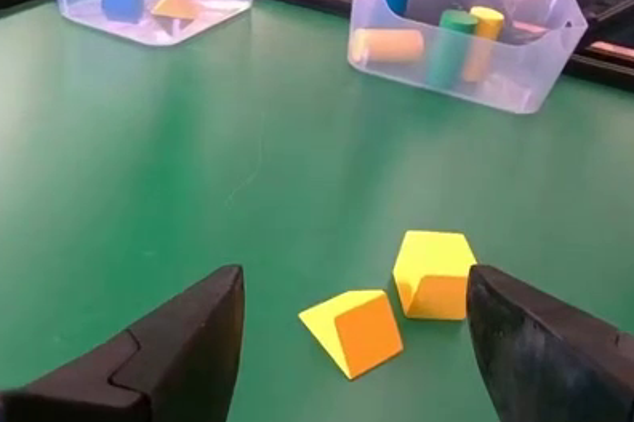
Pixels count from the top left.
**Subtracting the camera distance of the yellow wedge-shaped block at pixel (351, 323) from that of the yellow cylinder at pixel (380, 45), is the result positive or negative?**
positive

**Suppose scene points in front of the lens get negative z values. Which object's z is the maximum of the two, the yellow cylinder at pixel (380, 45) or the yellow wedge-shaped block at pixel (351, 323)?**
the yellow wedge-shaped block

